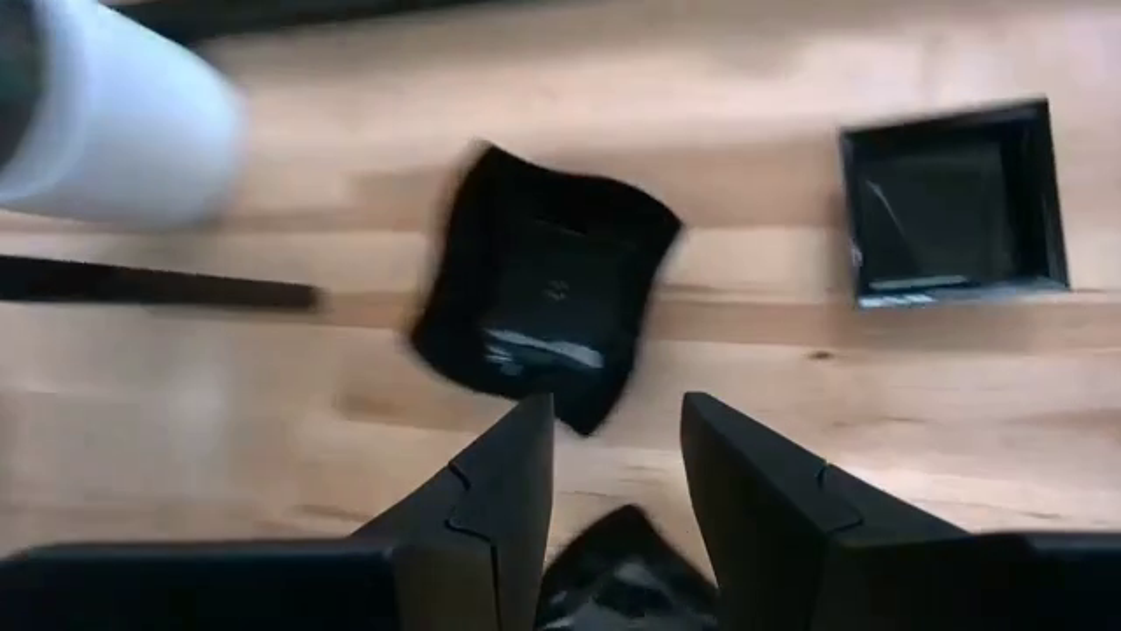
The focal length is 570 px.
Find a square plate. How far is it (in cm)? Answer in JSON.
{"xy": [950, 197], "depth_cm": 19.3}
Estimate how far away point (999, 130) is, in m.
0.19
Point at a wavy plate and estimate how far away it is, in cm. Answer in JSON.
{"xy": [545, 290], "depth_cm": 23.7}
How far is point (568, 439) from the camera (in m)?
0.23
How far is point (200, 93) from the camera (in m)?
0.26
